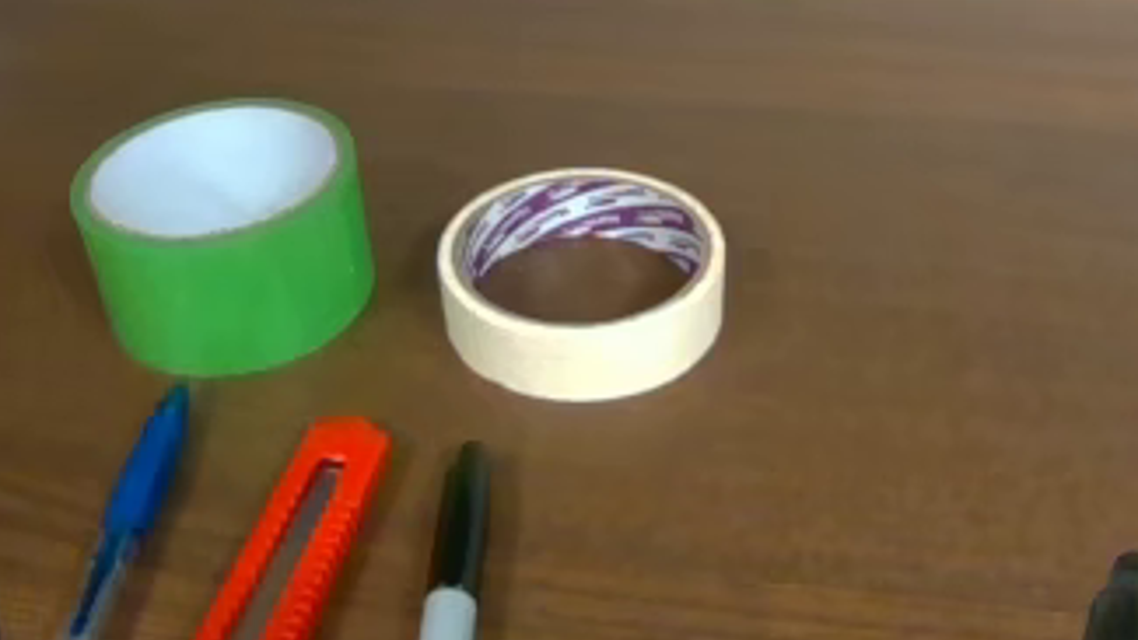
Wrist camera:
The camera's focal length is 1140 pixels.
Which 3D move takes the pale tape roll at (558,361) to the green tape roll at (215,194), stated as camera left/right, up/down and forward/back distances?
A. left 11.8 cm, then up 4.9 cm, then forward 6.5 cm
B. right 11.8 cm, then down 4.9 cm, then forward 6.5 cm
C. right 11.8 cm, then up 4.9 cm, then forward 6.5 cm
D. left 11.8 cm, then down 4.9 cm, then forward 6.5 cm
A. left 11.8 cm, then up 4.9 cm, then forward 6.5 cm

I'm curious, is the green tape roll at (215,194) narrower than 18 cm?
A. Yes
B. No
A. Yes

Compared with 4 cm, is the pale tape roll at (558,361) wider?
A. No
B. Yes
B. Yes

